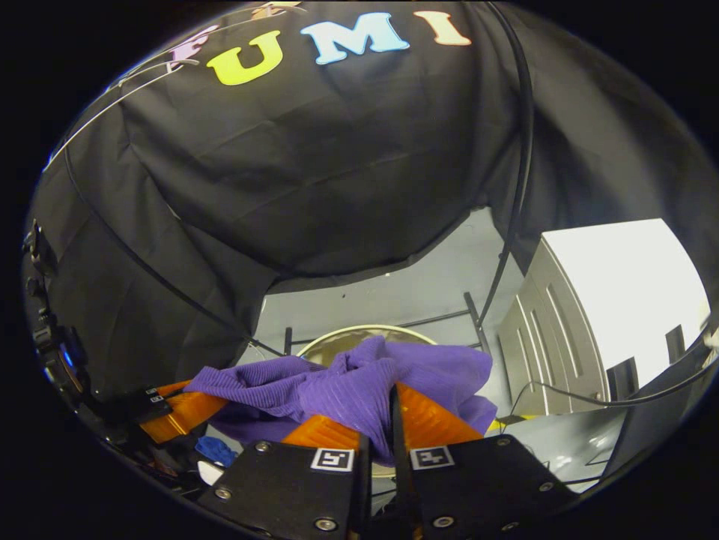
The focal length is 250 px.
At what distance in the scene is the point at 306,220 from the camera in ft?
3.152

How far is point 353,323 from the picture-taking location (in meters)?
0.940

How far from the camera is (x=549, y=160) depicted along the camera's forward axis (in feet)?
2.039

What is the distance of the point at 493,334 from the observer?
0.744m

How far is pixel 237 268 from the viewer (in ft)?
3.490

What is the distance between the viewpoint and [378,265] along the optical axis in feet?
3.571

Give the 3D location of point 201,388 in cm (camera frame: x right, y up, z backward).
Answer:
(-13.3, -10.8, -14.1)

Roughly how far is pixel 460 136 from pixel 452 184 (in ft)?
0.826

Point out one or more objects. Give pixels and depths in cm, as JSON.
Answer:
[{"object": "white panelled cabinet", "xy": [571, 315], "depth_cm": 26.9}]

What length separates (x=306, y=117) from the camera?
673 millimetres

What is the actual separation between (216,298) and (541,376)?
1.219m

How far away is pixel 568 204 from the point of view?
2.003 ft

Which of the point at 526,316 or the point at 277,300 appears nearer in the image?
the point at 526,316

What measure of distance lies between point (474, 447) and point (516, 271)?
104.6 centimetres

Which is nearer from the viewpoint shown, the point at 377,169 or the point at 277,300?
the point at 377,169

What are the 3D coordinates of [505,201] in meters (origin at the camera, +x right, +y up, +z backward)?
(0.721, 0.396, -0.989)

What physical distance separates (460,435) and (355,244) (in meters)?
0.991

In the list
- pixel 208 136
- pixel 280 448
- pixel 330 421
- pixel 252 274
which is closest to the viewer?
pixel 280 448
